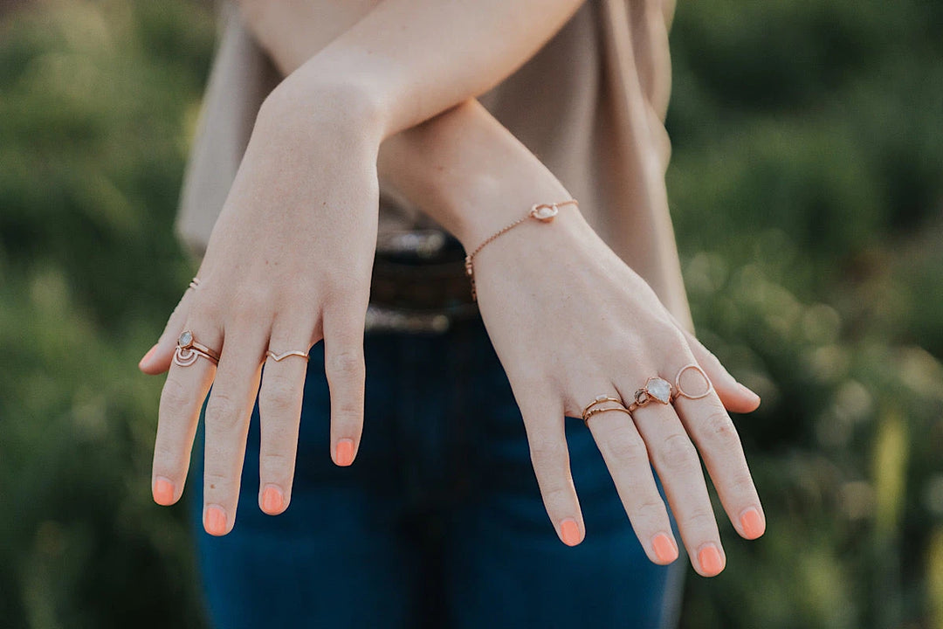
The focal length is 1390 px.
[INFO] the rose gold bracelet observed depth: 55.9 cm.
